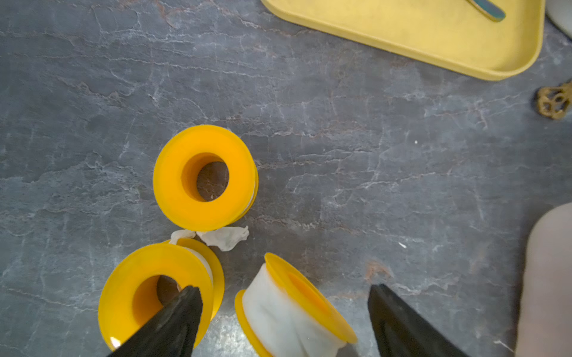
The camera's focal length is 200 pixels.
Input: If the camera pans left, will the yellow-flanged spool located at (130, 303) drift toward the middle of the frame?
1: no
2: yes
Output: 2
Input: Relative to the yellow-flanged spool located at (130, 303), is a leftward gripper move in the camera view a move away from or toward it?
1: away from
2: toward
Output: 2
